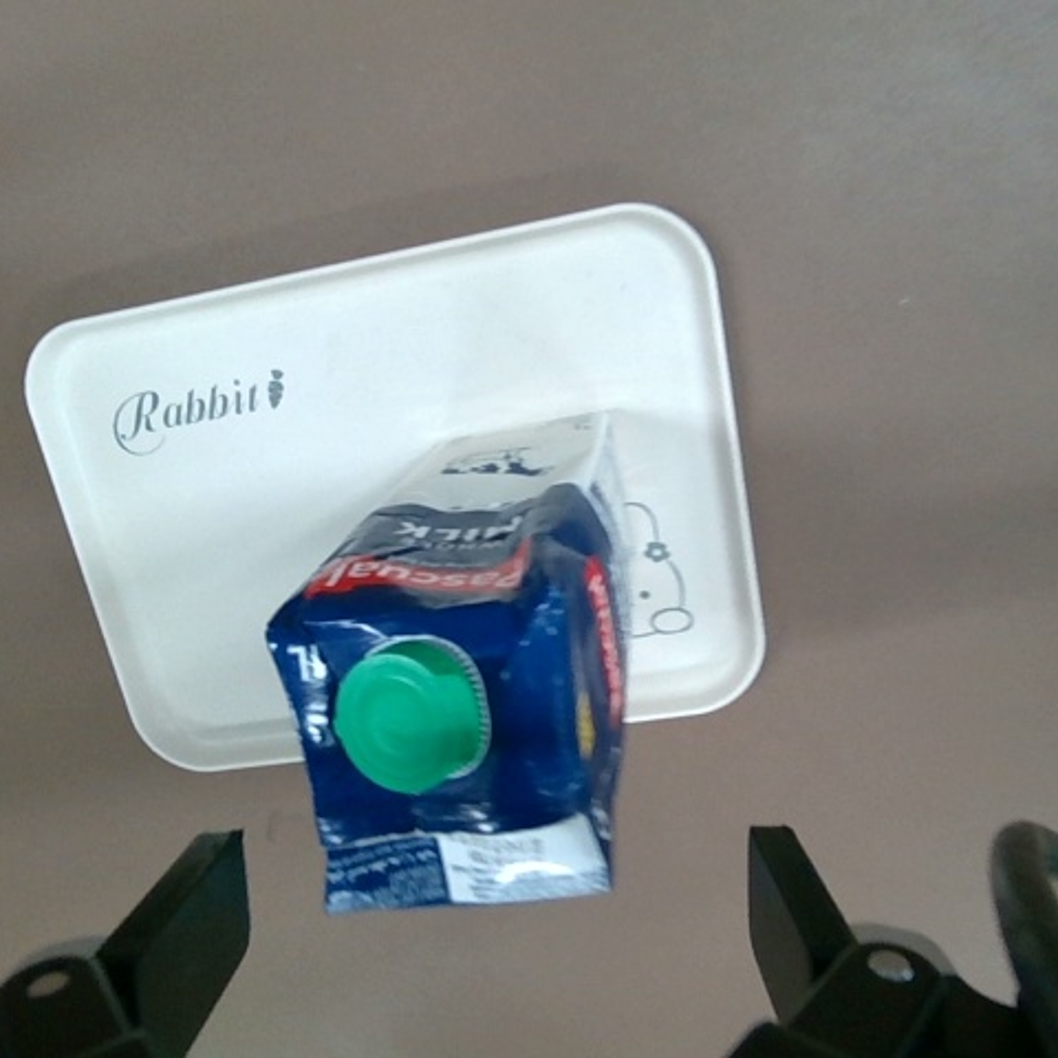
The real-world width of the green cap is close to 3.0 cm.
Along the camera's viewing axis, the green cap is 16.5 cm out.
